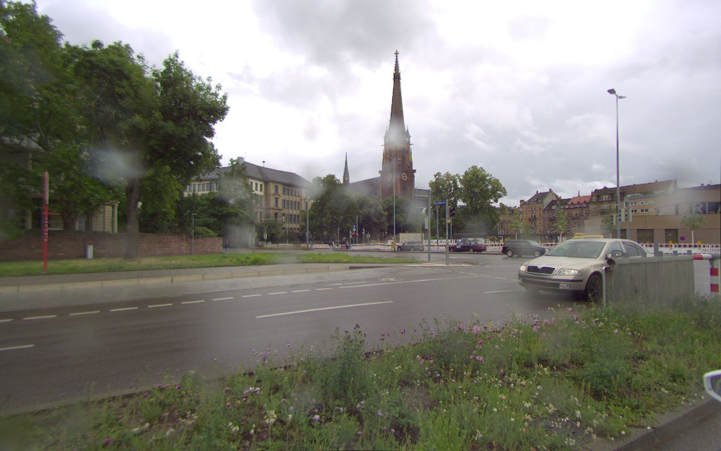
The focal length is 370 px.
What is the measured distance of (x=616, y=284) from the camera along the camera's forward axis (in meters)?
5.82

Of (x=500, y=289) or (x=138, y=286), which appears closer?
(x=500, y=289)

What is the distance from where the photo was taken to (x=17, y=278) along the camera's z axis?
11.6 metres

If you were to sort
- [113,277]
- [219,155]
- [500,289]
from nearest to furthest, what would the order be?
[500,289] < [113,277] < [219,155]

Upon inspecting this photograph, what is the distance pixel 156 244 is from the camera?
39.1 m

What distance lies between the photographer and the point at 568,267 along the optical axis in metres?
9.21

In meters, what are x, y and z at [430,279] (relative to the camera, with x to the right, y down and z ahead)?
(2.18, 1.61, 12.06)

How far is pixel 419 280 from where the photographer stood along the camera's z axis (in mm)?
11278

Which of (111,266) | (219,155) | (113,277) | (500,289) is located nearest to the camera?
(500,289)

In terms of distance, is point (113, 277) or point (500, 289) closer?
point (500, 289)

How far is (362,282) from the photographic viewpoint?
37.6 feet

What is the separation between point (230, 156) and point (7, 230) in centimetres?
3993

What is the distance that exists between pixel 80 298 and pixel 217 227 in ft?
159

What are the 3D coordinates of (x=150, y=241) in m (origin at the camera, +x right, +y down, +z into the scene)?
(-22.02, 1.35, 38.28)

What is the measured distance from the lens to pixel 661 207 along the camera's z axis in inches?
2044

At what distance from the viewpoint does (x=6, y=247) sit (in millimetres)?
27400

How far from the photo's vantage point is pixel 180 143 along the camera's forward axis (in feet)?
62.6

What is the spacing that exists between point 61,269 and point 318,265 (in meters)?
9.51

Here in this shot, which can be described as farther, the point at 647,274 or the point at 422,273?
the point at 422,273

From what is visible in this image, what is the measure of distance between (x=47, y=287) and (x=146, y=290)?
3.24 meters

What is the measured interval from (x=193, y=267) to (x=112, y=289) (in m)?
3.30

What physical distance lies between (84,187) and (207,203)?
30.2m

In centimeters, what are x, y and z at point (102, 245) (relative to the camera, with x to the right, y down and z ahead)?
(-2385, 152, 3379)
